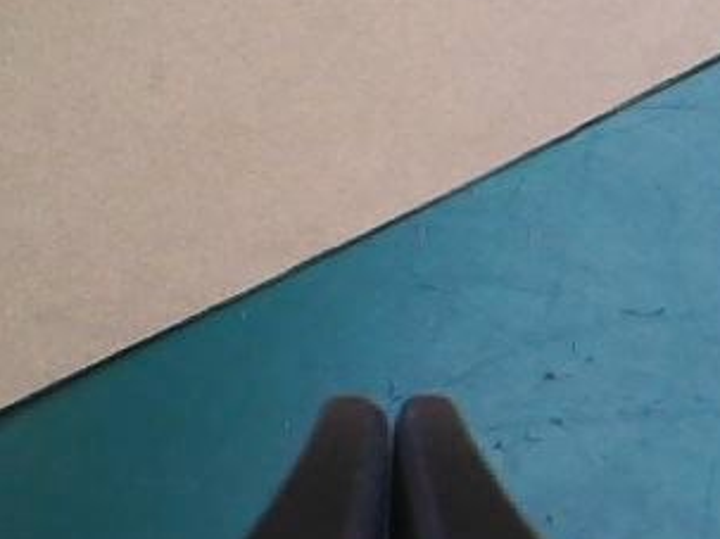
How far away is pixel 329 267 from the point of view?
219 millimetres

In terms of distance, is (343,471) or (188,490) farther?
(188,490)

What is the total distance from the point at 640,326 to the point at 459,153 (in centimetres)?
4.6

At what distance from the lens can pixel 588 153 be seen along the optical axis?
222 mm

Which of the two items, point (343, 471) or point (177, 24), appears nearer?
point (343, 471)

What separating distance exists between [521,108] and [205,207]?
2.51 inches

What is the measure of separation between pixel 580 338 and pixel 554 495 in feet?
0.091

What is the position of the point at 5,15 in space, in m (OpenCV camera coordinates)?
(-0.074, -0.053, 0.243)

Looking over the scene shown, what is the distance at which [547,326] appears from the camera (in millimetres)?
212

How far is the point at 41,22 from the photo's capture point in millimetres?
241

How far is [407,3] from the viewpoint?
235 millimetres

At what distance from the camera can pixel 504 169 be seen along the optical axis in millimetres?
222

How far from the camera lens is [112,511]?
0.208 meters

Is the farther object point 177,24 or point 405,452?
point 177,24

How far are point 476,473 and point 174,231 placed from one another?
131 millimetres

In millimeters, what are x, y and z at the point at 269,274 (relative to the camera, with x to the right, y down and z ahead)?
(-17, 1, 219)

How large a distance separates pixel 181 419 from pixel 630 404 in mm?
79

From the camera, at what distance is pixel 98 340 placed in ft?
0.715

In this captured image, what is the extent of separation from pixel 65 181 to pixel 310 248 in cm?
5.1

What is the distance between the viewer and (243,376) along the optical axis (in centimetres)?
21.4

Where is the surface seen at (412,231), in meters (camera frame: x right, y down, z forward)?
(0.010, -0.007, 0.220)
